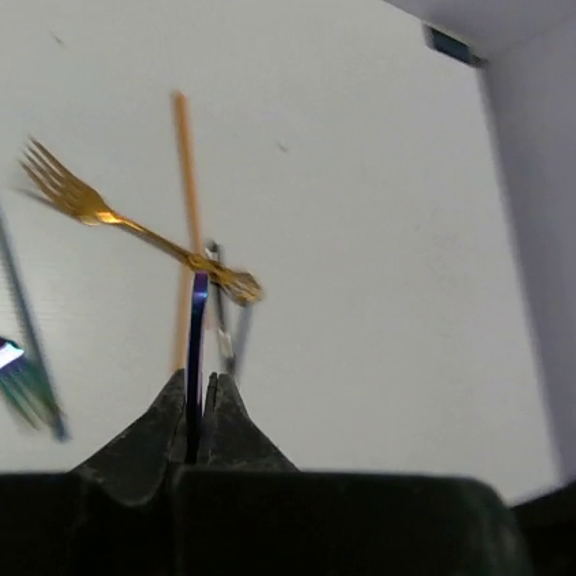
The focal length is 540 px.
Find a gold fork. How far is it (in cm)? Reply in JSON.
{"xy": [73, 197], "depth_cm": 36.0}
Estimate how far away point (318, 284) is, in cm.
48.1
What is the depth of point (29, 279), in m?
0.34
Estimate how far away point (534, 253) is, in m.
0.73
